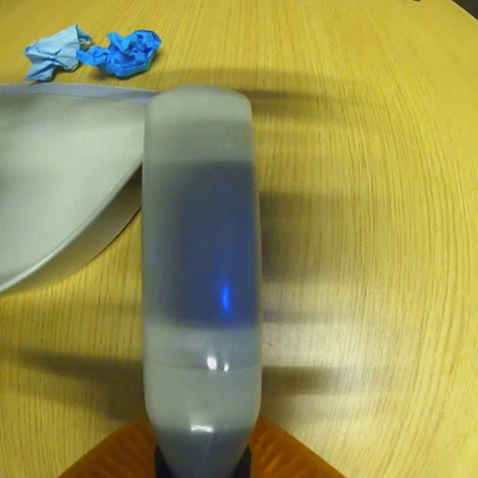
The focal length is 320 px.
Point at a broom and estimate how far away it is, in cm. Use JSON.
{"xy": [200, 259], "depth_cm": 8.1}
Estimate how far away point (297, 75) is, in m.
0.142
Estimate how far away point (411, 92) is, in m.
0.132
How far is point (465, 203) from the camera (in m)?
0.128
